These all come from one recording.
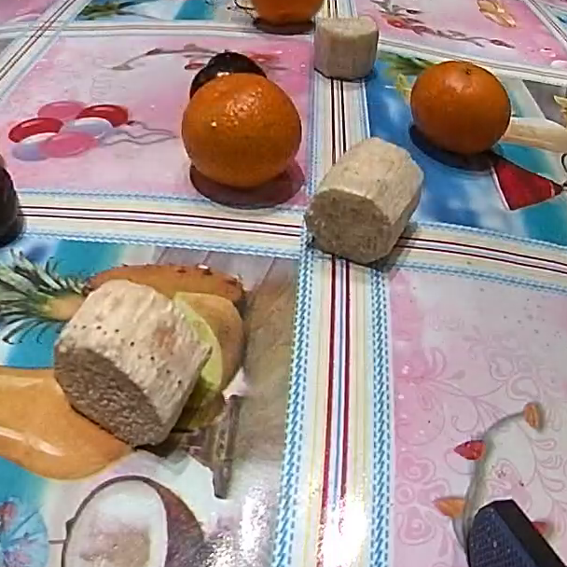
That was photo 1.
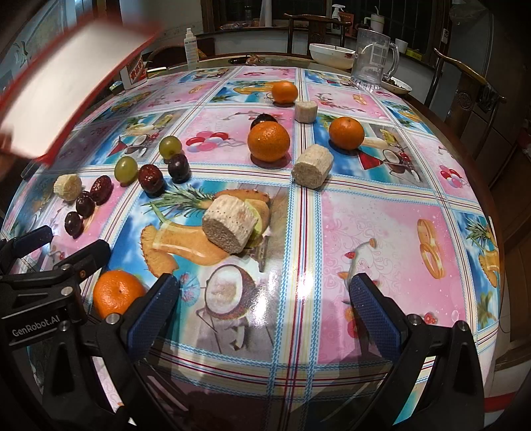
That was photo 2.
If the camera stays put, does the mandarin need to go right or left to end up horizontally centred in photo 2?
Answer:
Left
